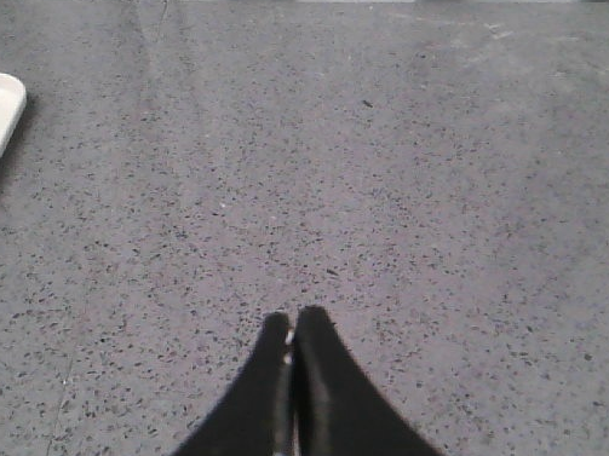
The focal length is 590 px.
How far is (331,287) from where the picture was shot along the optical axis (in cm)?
31.0

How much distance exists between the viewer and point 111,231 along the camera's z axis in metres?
0.331

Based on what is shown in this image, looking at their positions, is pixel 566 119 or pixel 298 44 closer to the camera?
pixel 566 119

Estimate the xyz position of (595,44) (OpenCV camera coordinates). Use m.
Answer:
(0.257, -0.163, 0.529)

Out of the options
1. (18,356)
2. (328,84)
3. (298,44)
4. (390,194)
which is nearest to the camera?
(18,356)

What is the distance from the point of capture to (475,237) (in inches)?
13.47

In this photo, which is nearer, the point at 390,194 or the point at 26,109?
the point at 390,194

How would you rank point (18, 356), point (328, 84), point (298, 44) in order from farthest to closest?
point (298, 44) → point (328, 84) → point (18, 356)

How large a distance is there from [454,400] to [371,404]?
20.2cm

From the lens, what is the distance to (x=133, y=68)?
46.3 cm

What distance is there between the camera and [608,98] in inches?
18.18

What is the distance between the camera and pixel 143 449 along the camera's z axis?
0.244 metres

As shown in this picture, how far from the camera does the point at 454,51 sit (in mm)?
508

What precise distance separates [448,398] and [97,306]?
6.68 inches

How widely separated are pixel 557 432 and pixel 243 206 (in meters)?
0.196

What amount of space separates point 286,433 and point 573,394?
0.772 feet

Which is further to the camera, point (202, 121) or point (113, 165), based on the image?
point (202, 121)

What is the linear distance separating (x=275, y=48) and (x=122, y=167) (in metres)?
0.193

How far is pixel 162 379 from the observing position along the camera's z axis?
26.7 cm

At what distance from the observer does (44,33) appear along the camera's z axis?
1.635 feet

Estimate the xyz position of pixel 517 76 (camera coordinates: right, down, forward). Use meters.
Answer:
(0.172, -0.122, 0.481)

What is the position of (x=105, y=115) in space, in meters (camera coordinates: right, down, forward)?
(-0.140, -0.079, 0.414)

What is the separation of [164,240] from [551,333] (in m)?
0.204
